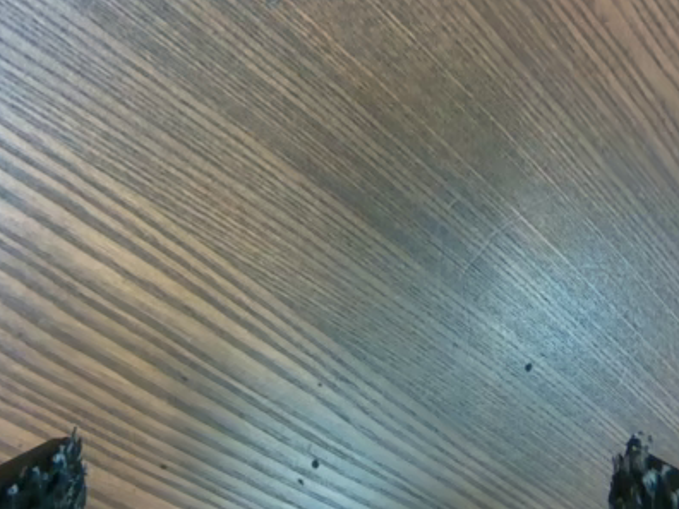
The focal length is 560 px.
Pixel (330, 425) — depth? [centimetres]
20.9 cm
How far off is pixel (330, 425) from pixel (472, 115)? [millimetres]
122 mm
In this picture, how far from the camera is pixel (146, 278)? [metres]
0.172 m
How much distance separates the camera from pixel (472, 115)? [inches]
6.6 in
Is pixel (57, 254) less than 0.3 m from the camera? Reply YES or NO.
YES
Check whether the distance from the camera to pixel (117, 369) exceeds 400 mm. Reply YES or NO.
NO
